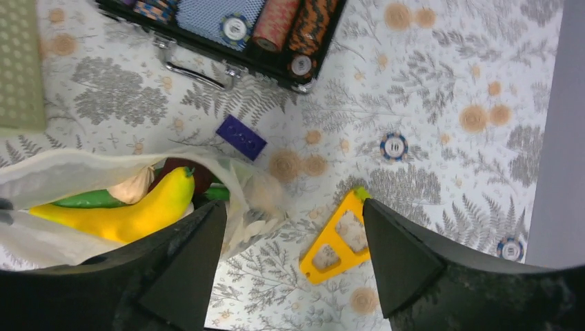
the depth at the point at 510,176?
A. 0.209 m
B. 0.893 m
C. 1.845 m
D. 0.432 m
D
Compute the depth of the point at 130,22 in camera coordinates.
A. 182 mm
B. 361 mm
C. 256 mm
B
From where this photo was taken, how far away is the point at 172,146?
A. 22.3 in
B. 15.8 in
B
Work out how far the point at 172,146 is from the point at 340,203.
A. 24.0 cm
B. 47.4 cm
A
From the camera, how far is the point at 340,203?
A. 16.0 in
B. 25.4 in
A
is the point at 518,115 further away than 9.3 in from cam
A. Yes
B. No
A
